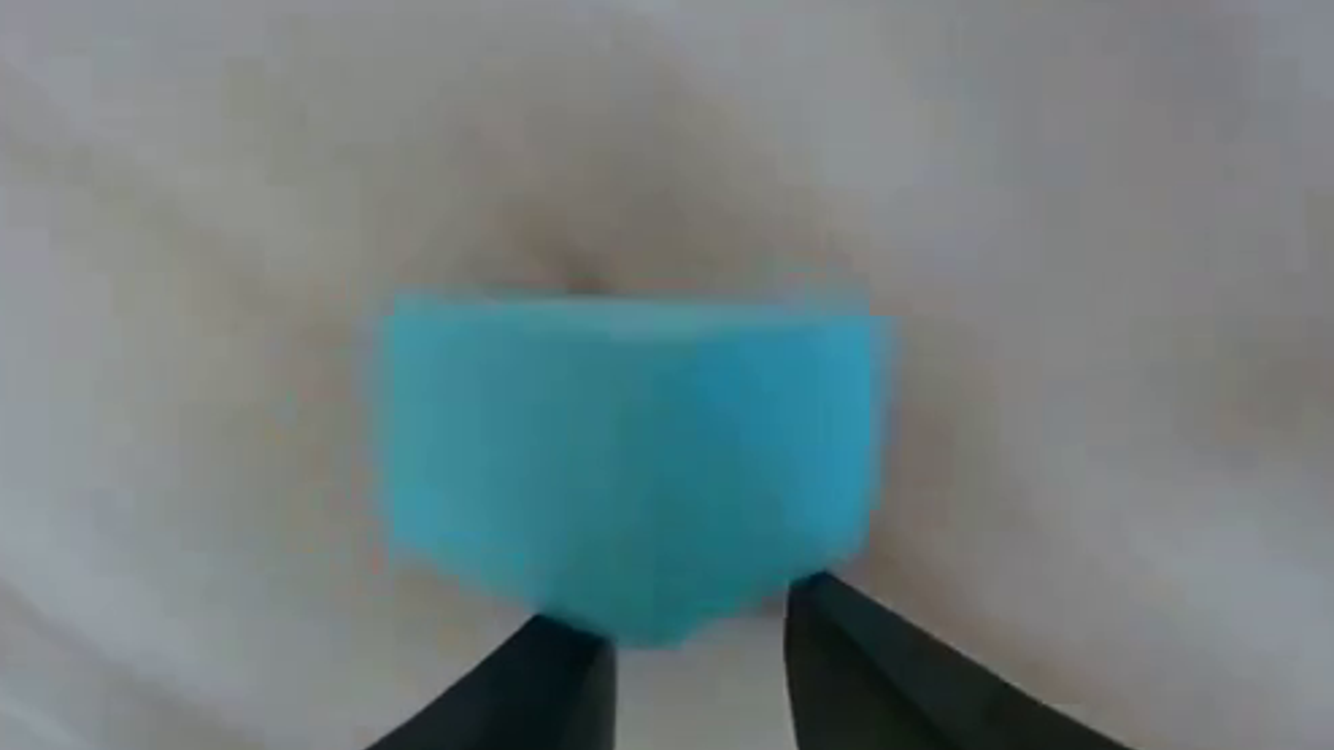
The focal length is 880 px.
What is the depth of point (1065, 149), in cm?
9.3
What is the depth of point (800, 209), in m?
0.09
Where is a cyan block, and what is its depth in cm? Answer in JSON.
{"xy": [630, 441], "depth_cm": 8.7}
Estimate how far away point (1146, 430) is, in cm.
10.4
